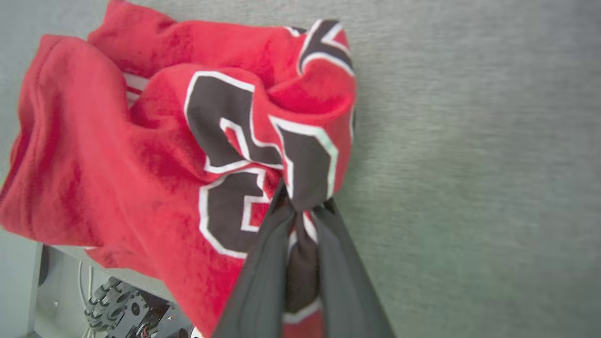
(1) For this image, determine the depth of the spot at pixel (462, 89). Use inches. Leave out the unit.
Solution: 4.1
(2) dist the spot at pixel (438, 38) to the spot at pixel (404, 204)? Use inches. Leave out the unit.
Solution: 3.2
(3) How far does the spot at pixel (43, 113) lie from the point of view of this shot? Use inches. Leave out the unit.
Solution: 5.1
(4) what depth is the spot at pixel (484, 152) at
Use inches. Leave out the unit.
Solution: 4.0
